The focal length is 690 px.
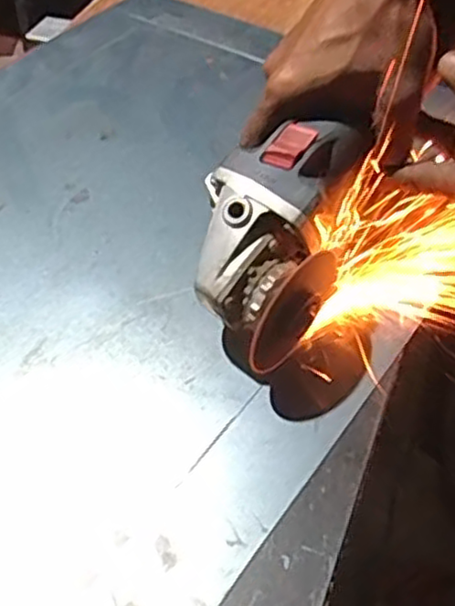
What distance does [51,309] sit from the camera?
42.2 centimetres

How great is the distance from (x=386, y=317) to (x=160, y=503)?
6.42 inches

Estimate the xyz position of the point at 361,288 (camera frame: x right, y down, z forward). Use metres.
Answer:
(0.080, -0.009, 0.411)

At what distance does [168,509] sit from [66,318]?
0.14 m

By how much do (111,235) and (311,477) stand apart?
0.687 feet

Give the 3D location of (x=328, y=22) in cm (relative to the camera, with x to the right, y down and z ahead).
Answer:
(5.4, -14.9, 35.4)

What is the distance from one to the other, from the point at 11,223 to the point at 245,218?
0.652 feet

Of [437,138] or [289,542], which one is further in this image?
[437,138]

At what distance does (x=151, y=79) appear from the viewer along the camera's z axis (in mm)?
582

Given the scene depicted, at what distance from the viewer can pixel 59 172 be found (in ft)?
1.65

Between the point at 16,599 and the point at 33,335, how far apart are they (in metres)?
0.14

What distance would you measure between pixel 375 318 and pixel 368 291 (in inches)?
0.71

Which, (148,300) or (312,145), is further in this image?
(148,300)

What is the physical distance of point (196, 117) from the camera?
541mm

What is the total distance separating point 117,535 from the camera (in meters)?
0.34

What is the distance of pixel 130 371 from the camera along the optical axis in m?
0.39

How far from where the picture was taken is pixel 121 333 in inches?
16.03

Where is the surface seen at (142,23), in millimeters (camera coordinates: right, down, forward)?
(-82, -270, 645)

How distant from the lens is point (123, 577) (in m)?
0.33

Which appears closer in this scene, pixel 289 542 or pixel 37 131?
pixel 289 542

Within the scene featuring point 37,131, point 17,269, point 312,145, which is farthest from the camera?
point 37,131

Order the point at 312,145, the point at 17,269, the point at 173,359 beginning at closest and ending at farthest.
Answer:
the point at 312,145 → the point at 173,359 → the point at 17,269

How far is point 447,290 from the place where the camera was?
0.41 meters
